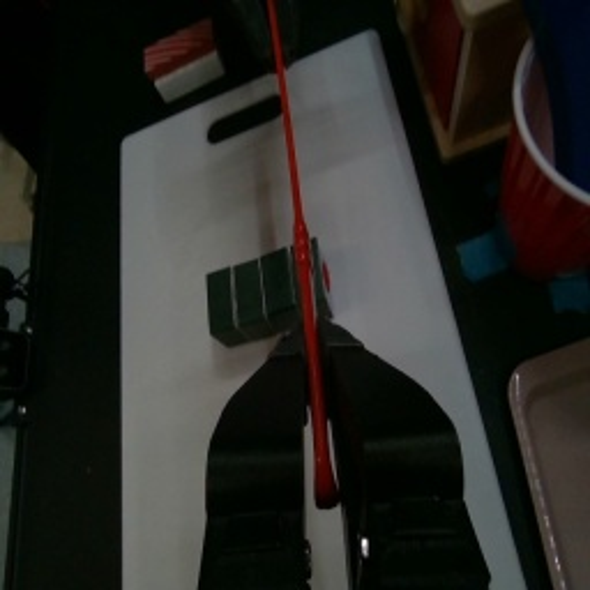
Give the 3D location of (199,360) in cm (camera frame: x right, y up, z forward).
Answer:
(-7.8, -4.0, 29.0)

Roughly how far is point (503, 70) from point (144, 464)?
12.95 inches

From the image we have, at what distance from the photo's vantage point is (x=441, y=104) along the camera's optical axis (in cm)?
27.5

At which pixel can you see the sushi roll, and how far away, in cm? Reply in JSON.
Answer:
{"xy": [259, 296], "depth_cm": 25.3}

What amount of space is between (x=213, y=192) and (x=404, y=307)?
185mm

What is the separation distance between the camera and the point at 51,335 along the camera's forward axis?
13.13 inches

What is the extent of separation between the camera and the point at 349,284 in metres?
0.278

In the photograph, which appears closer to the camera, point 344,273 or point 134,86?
point 344,273

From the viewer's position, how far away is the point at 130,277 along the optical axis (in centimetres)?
32.7

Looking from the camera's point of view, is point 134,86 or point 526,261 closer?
point 526,261

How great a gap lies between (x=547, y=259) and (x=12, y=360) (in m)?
0.413

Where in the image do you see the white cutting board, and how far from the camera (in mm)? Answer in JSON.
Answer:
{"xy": [162, 346], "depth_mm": 302}

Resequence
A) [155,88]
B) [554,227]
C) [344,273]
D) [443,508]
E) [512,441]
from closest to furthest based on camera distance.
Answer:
[443,508] → [554,227] → [512,441] → [344,273] → [155,88]

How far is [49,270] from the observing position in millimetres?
354

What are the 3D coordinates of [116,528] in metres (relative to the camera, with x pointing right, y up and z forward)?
(-0.137, -0.134, 0.273)

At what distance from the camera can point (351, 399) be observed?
0.286 feet

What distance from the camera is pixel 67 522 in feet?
0.931

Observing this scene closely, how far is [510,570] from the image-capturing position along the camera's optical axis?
8.34 inches

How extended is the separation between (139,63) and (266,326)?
295mm
